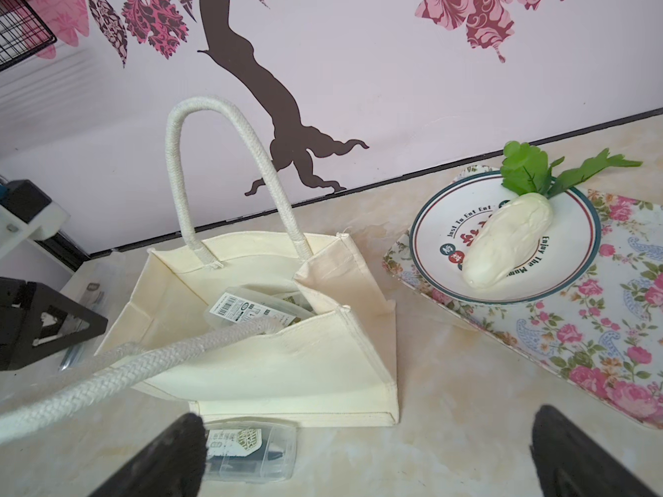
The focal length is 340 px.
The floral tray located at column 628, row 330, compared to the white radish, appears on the right side in the image.
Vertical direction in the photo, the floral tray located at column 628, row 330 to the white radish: up.
